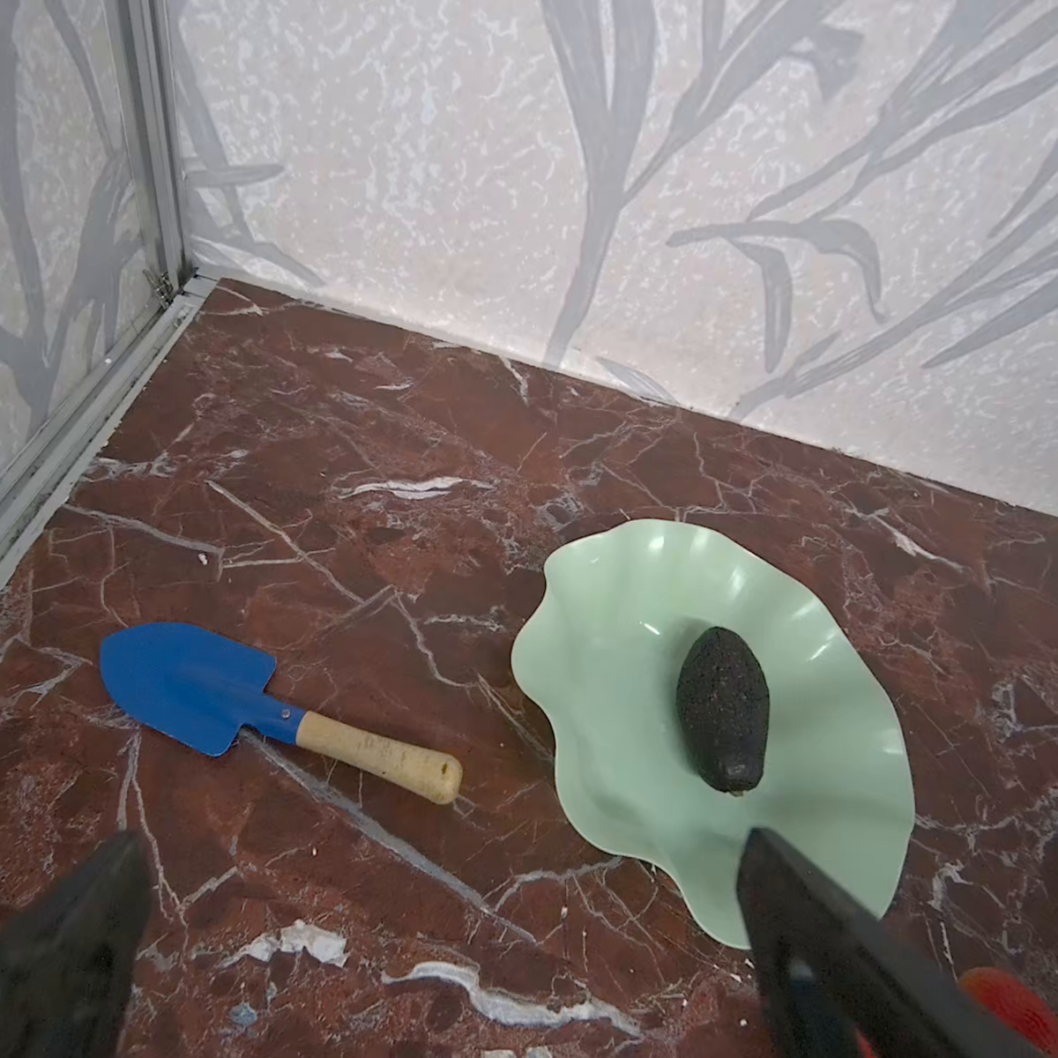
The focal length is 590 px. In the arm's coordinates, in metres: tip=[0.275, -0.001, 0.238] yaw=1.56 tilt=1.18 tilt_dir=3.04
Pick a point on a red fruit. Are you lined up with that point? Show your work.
Red fruit: at (994, 989)
Going straight down, the gripper lands at: (325, 997)
Offset right in the picture: about 0.315 m
Offset up in the picture: about 0.000 m
Picture right, in the arm's axes = (cos(yaw), sin(yaw)) = (cos(1.56), sin(1.56)) = (0.011, 1.000)
Picture up, in the arm's axes = (-sin(yaw), cos(yaw)) = (-1.000, 0.011)
Move = offset right * picture right + offset up * picture up = 0.315 * (0.011, 1.000) + 0.000 * (-1.000, 0.011) = (0.003, 0.315) m
New position = tip + move = (0.275, -0.001) + (0.003, 0.315) = (0.278, 0.314) m
Distance to move = sqrt(0.003^2 + 0.315^2) = 0.315 m
Lined up (within 0.02 m)? 0.315 >= 0.02, so no
